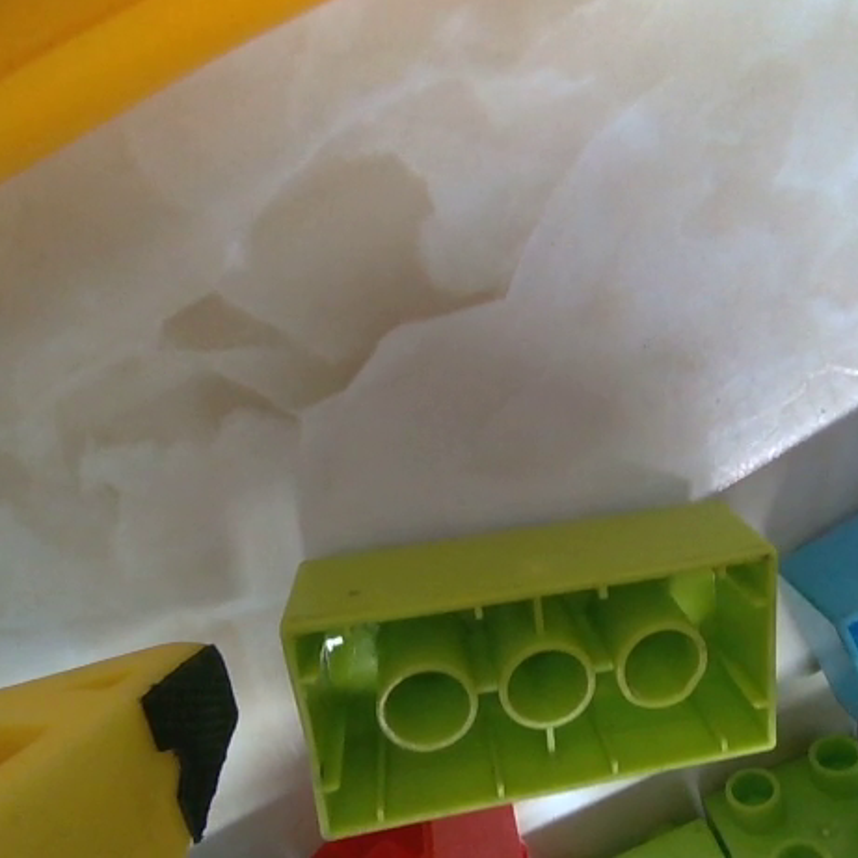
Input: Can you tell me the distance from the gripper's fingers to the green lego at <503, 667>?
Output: 0.006 meters
